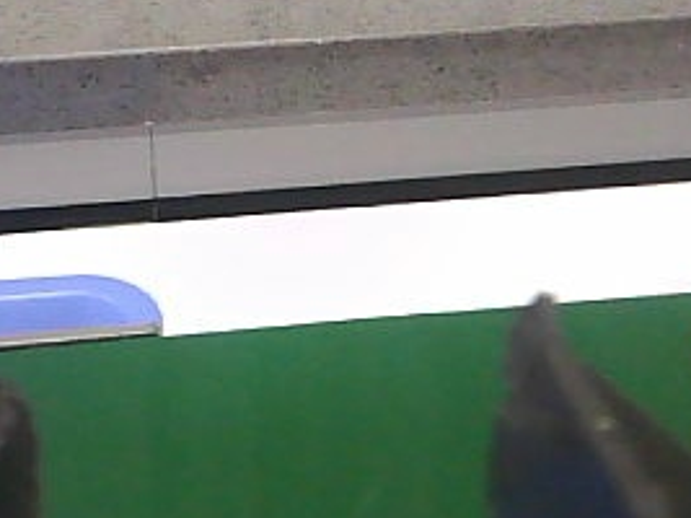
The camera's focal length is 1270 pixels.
How far away from the viewer does the point at [366, 148] sit? Measure in centimeters. Reply in plain English.
Depth: 61.6 centimeters.
How much distance separates the camera from the point at [650, 244]? Measure in centimeters. Reply in plain English.
Close to 60.7 centimeters.
What is the depth value of the point at [596, 278]? Measure in centimeters. Reply in plain English.
Estimated at 58.5 centimeters.
Nearer to camera: the point at [648, 345], or the point at [340, 221]? Reply in plain English.
Looks like the point at [648, 345].
The point at [518, 94] — depth? Measure in centimeters. Reply in plain English.
About 60.4 centimeters from the camera.
